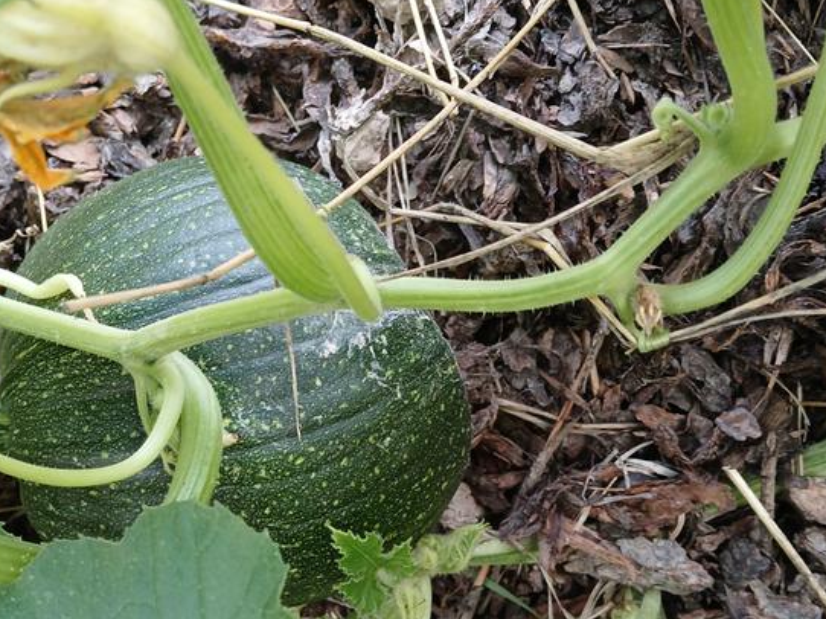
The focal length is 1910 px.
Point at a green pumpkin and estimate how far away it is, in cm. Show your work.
Pixel: (268, 381)
Opposite edges: (26, 272), (456, 477)
Size in the image = √((456 − 26)² + (477 − 272)²) = 476 px
Real size ≈ 21.8 cm
Distance = focal length × real size / size in the image = 1910 × 21.8 / 476 = 87.5 cm
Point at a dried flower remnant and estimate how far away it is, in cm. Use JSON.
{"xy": [57, 54], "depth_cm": 54.5}
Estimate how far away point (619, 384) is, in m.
0.942
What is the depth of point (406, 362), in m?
0.869
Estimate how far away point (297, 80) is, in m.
0.998
